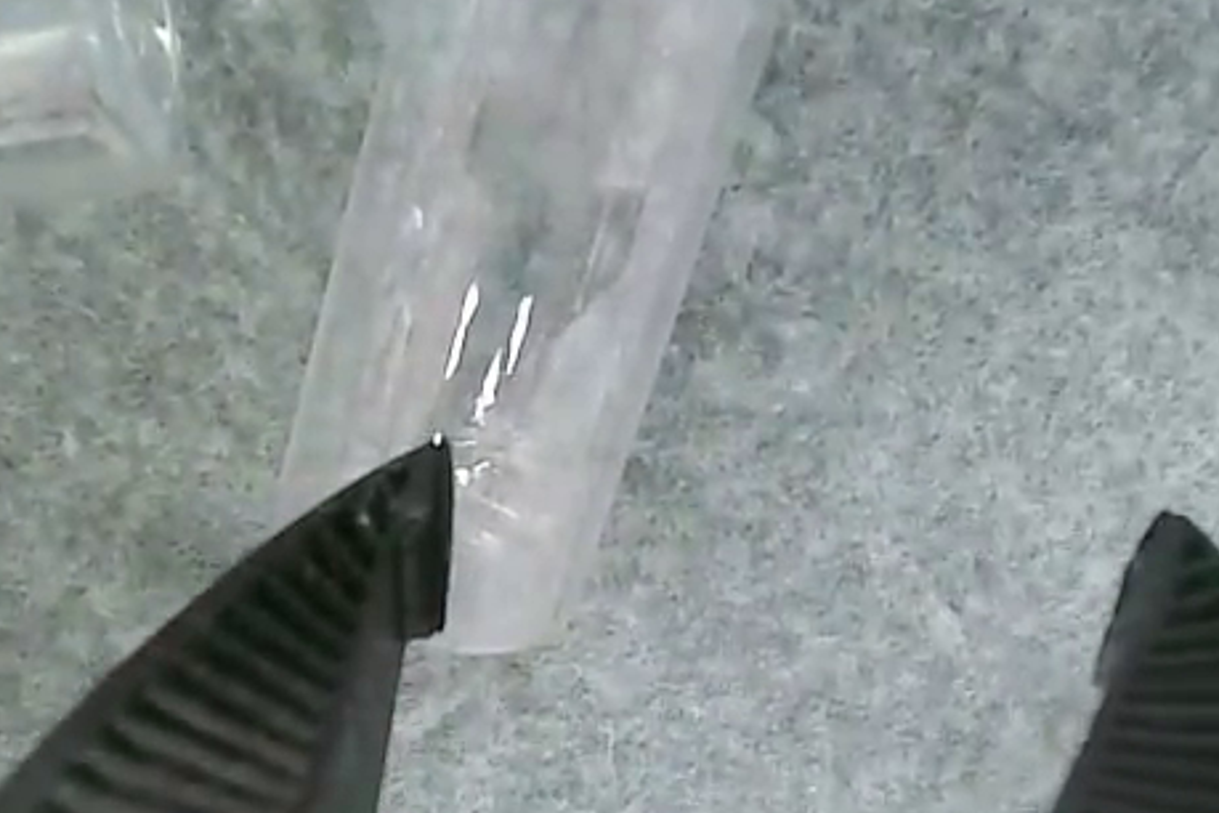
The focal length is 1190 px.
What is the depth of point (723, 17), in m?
0.164
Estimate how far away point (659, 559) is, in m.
0.190
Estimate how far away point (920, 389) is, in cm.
18.7
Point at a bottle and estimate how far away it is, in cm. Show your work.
Location: (582, 14)
Opposite edges: (381, 85), (715, 200)
Apparent size = sqrt((715 - 381)^2 + (200 - 85)^2) = 353 px
Actual size ≈ 5.0 cm
Distance = focal length * actual size / apparent size = 1190 * 5.0 / 353 = 16.9 cm
